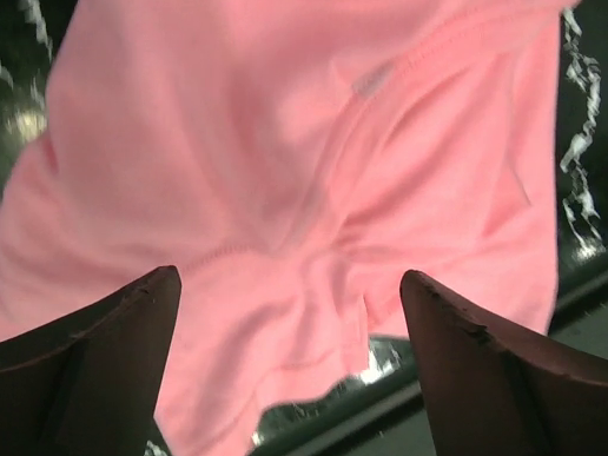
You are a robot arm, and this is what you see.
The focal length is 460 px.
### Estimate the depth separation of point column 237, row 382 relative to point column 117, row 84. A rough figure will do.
Point column 237, row 382 sits 0.07 m further back.

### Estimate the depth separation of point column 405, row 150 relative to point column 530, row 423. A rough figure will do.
Point column 405, row 150 sits 0.13 m further back.

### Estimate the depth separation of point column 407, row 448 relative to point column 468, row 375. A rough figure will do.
Point column 407, row 448 sits 0.20 m further back.

